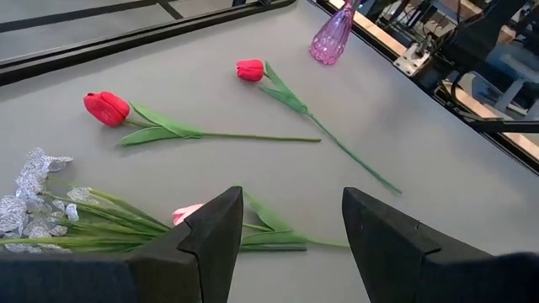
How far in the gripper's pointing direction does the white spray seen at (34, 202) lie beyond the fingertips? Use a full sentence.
Along where the gripper points, the separation between its tips and the white spray seen at (34, 202) is 0.13 m.
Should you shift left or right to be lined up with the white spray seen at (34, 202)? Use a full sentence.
To reach the white spray seen at (34, 202), the hand has to go left.
